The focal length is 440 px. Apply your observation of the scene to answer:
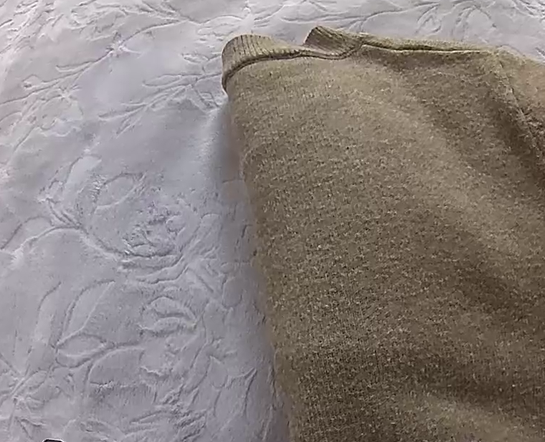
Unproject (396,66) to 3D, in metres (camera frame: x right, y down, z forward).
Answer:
(0.082, -0.106, 0.278)

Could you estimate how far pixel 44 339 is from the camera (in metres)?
0.279

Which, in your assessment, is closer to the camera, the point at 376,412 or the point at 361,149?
the point at 376,412

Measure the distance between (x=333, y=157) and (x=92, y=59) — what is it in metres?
0.246

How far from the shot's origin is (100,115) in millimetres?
336

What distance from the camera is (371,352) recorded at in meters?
0.210

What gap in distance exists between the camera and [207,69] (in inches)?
13.26

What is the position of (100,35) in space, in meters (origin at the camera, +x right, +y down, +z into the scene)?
(-0.155, -0.180, 0.366)

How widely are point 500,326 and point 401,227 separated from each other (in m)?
0.076

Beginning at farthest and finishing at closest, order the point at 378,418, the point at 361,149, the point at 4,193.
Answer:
the point at 4,193 → the point at 361,149 → the point at 378,418

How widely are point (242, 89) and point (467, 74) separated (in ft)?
0.495

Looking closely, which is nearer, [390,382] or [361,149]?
[390,382]

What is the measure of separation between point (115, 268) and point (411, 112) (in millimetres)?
220

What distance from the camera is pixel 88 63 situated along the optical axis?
357mm

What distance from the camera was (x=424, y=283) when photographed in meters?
0.221

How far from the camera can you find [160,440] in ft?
0.809

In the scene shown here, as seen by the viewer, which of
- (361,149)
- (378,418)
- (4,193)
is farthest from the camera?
(4,193)

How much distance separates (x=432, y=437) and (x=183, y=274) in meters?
0.182

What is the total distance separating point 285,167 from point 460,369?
147mm

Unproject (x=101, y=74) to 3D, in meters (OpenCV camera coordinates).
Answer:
(-0.144, -0.133, 0.351)

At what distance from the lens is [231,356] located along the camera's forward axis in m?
0.260

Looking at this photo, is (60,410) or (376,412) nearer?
(376,412)

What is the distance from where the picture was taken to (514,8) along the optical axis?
32.8 cm
